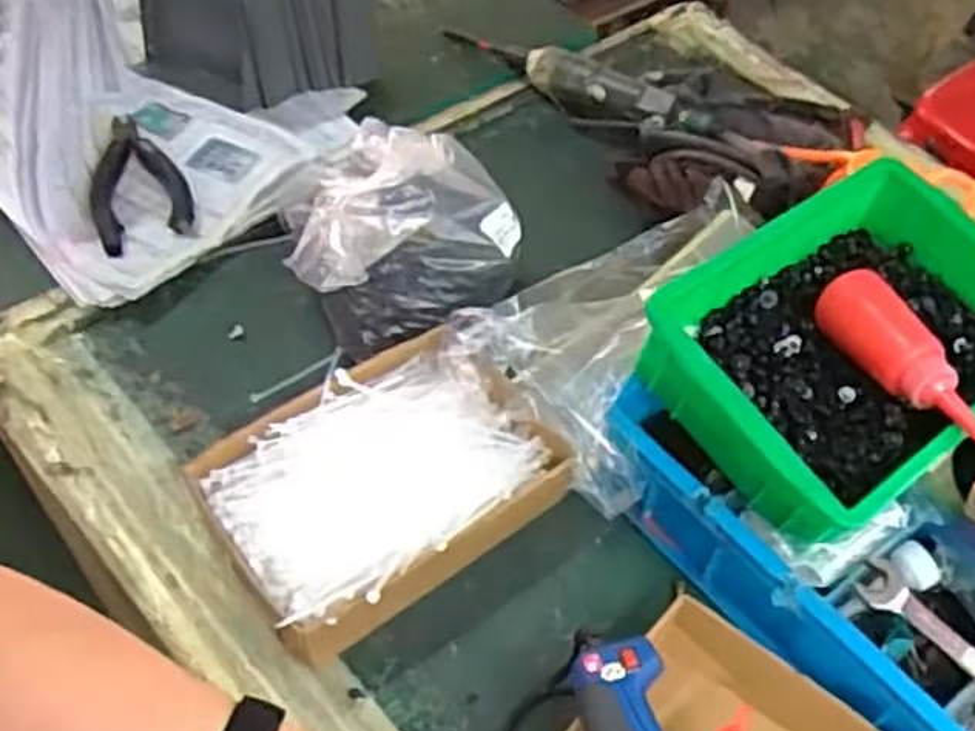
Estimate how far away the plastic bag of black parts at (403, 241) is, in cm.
68.2
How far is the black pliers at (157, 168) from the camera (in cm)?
80.3
